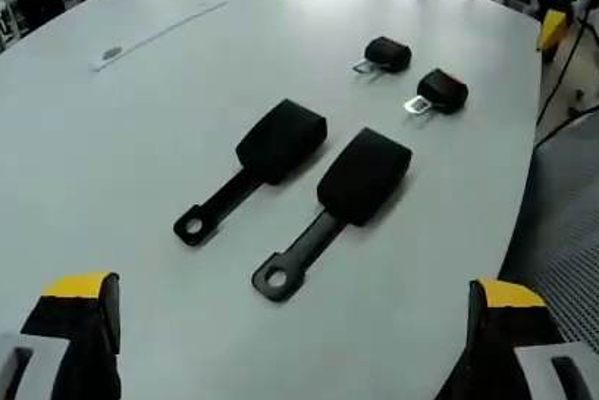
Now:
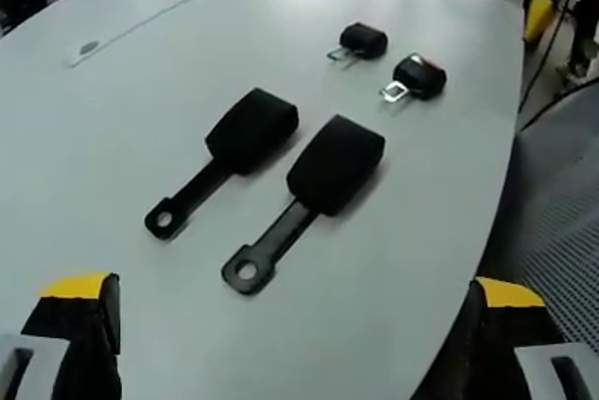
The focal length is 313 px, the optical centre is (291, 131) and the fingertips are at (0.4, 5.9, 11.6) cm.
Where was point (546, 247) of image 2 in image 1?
[563, 258]
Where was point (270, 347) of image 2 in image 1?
[297, 352]
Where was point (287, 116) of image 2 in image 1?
[315, 128]
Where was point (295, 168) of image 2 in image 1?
[325, 179]
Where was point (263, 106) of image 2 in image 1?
[293, 117]
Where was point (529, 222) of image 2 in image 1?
[548, 234]
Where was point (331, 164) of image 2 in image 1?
[360, 175]
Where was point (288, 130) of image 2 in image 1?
[317, 141]
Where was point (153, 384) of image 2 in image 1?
[167, 387]
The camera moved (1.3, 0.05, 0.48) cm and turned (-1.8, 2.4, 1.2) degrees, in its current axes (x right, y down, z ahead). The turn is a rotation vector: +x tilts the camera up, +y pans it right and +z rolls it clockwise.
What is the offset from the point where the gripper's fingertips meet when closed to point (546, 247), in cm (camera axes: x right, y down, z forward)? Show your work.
In image 1: (563, 258)
Lens distortion: too large to triangulate
Depth by eye ~ 15.4 cm
Right of the camera ~ 18.0 cm
Down from the camera ~ 8.2 cm
From the fingertips = (right, down, depth) - fingertips = (18.0, 8.2, 15.4) - (0.4, 5.9, 11.6) = (17.6, 2.3, 3.8) cm
Between the fingers? no
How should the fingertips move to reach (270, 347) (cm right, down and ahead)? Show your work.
In image 1: (297, 352)
Lens distortion: too large to triangulate
Depth by eye ~ 15.7 cm
Right of the camera ~ -1.3 cm
Down from the camera ~ 13.2 cm
From the fingertips = (right, down, depth) - fingertips = (-1.3, 13.2, 15.7) - (0.4, 5.9, 11.6) = (-1.7, 7.3, 4.1) cm
Between the fingers? no
